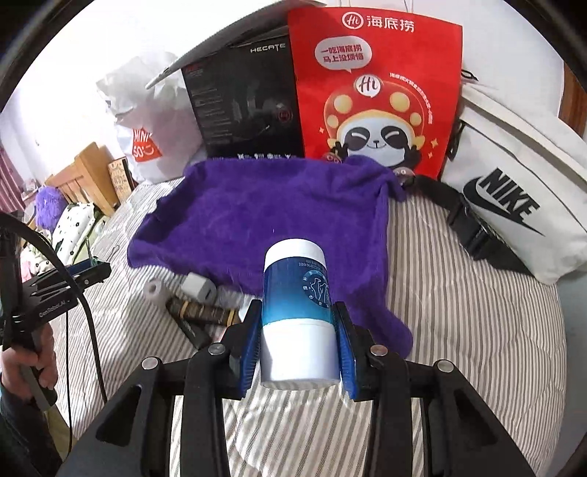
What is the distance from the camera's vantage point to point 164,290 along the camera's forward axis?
0.234 m

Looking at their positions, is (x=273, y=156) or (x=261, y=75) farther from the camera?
(x=273, y=156)

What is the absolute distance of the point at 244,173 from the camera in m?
0.364

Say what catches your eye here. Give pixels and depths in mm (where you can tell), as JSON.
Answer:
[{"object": "white charger plug", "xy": [199, 286], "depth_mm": 228}, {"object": "small white roll", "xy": [155, 290], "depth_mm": 236}, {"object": "white Nike bag", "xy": [514, 195]}]

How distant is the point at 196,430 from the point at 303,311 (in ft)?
0.204

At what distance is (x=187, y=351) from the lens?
206mm

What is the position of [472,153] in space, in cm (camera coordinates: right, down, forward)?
(24.5, -13.5, 22.6)

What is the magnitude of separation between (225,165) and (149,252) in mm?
202

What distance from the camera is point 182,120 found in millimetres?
345

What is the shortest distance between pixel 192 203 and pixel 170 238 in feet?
0.259

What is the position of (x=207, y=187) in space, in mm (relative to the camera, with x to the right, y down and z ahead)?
(-163, -111, 376)

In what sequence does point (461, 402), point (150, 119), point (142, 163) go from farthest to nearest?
point (142, 163), point (150, 119), point (461, 402)

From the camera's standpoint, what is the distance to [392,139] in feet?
0.916

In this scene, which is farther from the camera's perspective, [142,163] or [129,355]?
[142,163]

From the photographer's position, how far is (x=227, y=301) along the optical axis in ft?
0.788

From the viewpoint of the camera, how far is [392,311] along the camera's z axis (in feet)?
0.692

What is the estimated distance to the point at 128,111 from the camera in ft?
0.839

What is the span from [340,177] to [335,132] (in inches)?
2.86
